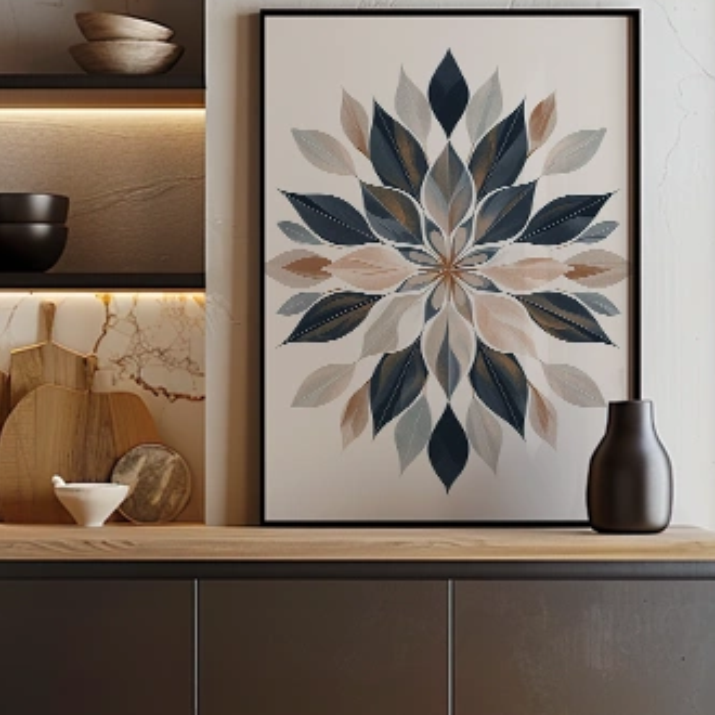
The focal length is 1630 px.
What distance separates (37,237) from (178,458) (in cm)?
65

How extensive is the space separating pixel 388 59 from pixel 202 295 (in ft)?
2.41

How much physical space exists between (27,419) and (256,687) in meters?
0.95

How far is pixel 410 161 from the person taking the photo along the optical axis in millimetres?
3945

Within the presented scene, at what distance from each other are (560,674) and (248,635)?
67 centimetres

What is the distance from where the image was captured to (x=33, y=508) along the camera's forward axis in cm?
393

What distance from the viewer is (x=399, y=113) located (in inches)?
156

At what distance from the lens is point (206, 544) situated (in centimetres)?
346

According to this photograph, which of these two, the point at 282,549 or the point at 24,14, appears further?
the point at 24,14

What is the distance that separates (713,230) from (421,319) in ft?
2.42

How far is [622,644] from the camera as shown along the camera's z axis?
351 centimetres

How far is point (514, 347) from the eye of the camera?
3940 mm

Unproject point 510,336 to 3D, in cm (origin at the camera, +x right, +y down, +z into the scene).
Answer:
(36, -5, 394)

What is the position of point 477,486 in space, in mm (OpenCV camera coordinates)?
(284, 307, 3916)

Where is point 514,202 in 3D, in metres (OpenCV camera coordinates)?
(0.37, -0.37, 3.96)

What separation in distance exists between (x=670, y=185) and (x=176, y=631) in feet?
5.30

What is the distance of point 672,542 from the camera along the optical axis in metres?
3.54

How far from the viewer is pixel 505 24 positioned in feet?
13.0

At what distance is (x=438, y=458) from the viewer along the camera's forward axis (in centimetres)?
391
